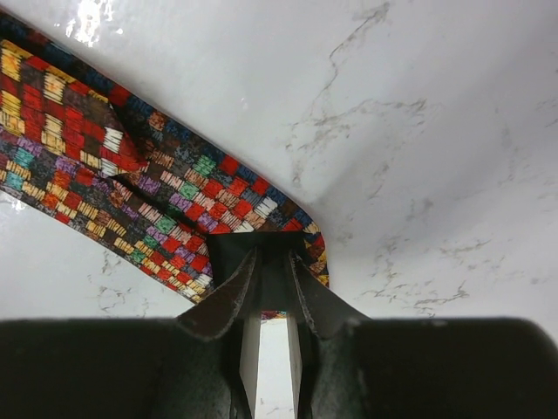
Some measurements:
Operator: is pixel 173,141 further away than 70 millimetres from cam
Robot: Yes
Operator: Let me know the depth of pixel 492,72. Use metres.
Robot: 0.103 metres
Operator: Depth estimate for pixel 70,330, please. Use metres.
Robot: 0.034 metres
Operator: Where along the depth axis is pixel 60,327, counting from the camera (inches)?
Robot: 1.3 inches
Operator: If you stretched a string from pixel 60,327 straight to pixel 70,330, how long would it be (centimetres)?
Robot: 0.1 centimetres
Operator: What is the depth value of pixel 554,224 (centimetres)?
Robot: 13.2 centimetres
